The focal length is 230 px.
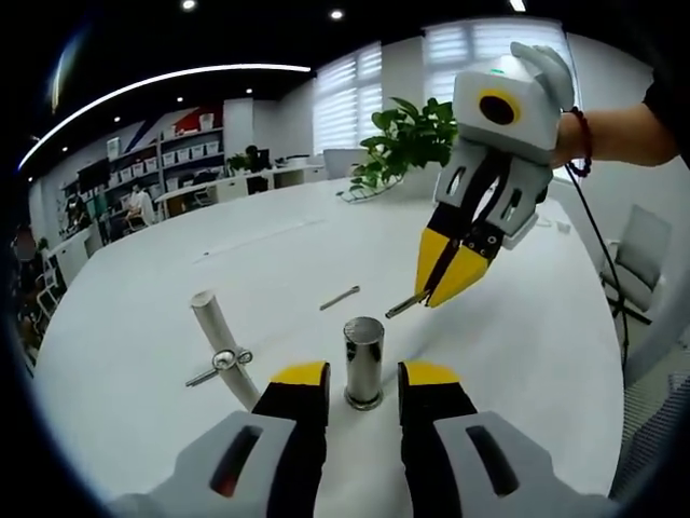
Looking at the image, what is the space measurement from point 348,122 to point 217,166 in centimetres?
315.7

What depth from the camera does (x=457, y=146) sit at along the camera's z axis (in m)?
0.15

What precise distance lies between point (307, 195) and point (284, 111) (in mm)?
5649

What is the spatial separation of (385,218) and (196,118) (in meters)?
5.76

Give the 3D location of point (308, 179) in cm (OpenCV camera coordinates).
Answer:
(-73.7, -123.6, 320.4)

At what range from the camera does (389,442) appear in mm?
103

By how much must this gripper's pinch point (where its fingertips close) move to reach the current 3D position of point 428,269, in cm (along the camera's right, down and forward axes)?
(4.3, -5.4, 3.2)

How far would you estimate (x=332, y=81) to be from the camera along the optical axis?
3.35 metres

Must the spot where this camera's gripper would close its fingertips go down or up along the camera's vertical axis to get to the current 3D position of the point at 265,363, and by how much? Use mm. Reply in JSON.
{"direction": "down", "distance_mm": 21}

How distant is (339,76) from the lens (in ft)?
10.50

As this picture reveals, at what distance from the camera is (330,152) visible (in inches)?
63.28

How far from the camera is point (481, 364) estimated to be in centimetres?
15.0

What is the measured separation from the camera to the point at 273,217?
1.763ft

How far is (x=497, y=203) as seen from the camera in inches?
5.03

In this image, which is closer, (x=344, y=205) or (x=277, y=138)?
(x=344, y=205)

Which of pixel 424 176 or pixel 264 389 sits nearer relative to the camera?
pixel 264 389

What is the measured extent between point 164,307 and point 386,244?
0.34m

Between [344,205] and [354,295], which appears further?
[344,205]

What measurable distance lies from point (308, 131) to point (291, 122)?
0.89 m

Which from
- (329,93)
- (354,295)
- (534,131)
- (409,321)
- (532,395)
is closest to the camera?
(534,131)

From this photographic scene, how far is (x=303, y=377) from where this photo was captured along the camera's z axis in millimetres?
87

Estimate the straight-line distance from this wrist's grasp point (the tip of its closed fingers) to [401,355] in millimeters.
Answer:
63

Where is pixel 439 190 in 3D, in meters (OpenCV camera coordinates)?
(0.058, -0.051, 0.151)

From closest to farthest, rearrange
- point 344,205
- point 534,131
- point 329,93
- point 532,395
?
1. point 534,131
2. point 532,395
3. point 344,205
4. point 329,93

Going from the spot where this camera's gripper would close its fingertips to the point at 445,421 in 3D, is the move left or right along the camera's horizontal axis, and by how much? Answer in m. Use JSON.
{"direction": "right", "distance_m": 0.024}

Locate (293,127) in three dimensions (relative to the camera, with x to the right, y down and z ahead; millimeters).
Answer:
(-1538, -3209, 4620)

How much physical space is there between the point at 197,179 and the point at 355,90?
2.95 metres
